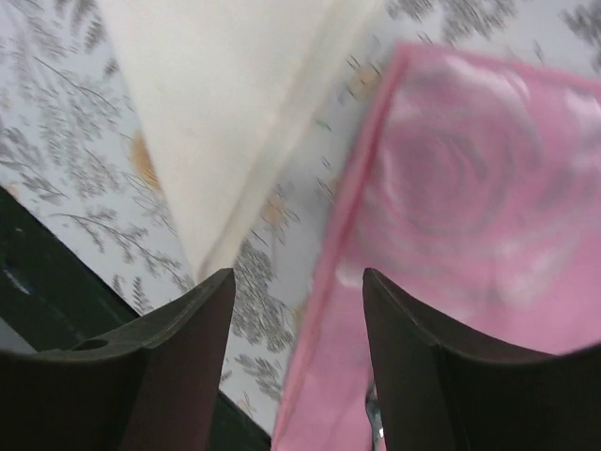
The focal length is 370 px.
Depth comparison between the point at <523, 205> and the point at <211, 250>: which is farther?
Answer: point at <211, 250>
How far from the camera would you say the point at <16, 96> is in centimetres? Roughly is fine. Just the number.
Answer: 24
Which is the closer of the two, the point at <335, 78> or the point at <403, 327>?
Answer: point at <403, 327>
